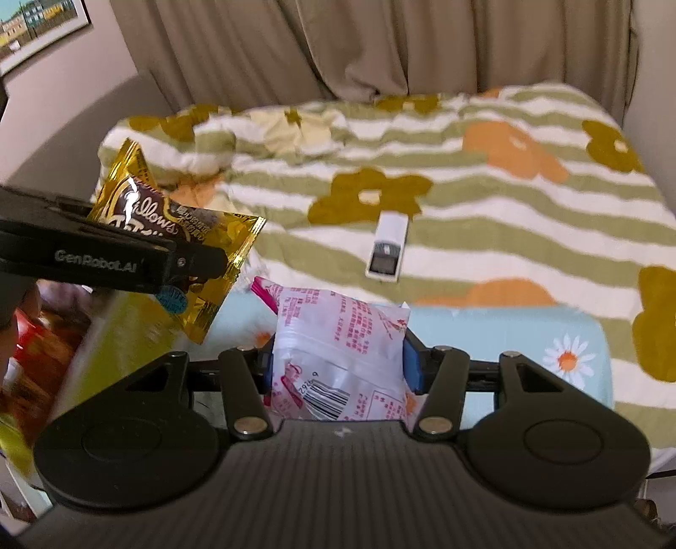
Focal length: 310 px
I need to know which of point column 242, row 188 and point column 375, row 175 is farther from the camera. Use a full sentence. Comparing how far point column 242, row 188 and point column 375, row 175 are from the camera, the farther is point column 242, row 188.
If I'm looking through this camera, how far away is point column 309, row 373? Use a full sentence. From the lens, point column 309, row 373 is about 4.0 inches away.
what depth is point column 514, row 190 at
Use a full sentence. The image puts point column 514, row 190 at a depth of 21.9 inches.
Would you say point column 377, row 211 or point column 497, row 210 is farther from the camera? Use a full sentence. Of the pair point column 377, row 211 and point column 497, row 210, the one farther out is point column 377, row 211.
How far would I have to move to get from point column 242, row 188 to point column 497, row 210 in a straight line? Use a full sentence. The estimated distance from point column 497, row 210 to point column 242, row 188 is 26.7 inches.
Please tell me the depth of point column 421, row 228 as seen from the camera. Use a full sentence. Seen from the camera, point column 421, row 228 lies at a depth of 23.4 inches.
